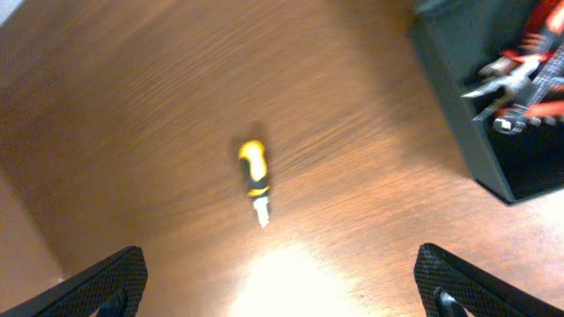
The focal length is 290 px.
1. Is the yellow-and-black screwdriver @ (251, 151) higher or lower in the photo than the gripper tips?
higher
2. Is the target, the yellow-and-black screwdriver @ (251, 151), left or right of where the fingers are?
left
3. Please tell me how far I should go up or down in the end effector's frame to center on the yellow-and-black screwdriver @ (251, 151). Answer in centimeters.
down 8cm
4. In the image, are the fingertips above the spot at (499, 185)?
no
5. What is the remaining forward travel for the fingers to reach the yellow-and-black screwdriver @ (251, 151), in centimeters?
26cm
